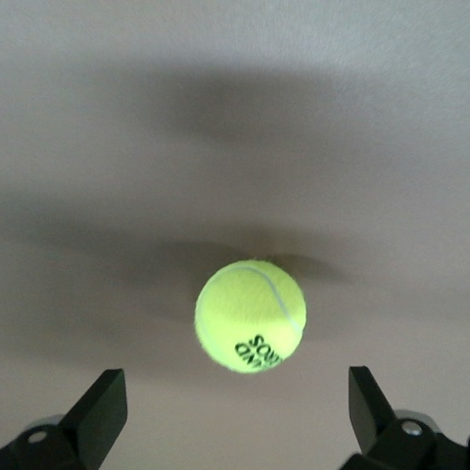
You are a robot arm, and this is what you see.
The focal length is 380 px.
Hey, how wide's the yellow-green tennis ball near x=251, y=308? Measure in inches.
2.6 in.

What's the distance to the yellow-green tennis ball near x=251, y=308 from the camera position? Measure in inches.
8.1 in.

